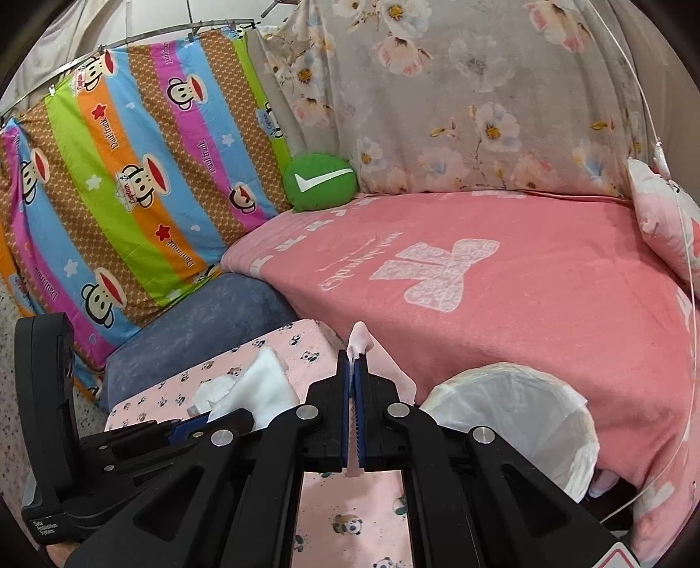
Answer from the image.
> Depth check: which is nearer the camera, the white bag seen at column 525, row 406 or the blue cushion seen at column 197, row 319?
The white bag
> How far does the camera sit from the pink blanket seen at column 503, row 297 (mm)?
404 mm
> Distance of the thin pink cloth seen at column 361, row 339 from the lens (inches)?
5.2 in
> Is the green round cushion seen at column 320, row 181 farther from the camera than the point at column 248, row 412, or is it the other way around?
The green round cushion seen at column 320, row 181
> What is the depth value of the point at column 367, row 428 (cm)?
7.9 cm
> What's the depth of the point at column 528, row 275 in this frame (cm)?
42.2 cm
